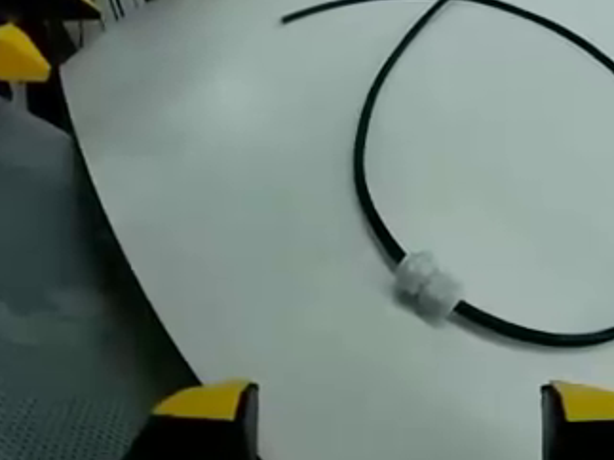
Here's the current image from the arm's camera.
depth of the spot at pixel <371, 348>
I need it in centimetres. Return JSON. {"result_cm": 17.5}
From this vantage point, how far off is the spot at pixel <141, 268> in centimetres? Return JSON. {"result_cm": 23.4}
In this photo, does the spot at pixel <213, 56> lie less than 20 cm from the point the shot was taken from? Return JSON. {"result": false}
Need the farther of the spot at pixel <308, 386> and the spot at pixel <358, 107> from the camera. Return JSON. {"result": "spot at pixel <358, 107>"}
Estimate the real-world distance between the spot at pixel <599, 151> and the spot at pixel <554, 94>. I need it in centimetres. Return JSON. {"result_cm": 5.7}
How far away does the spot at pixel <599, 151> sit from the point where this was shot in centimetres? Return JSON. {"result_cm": 19.2}
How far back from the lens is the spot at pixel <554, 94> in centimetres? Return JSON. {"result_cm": 22.3}
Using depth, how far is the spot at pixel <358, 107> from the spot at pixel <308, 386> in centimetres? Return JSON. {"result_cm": 17.7}
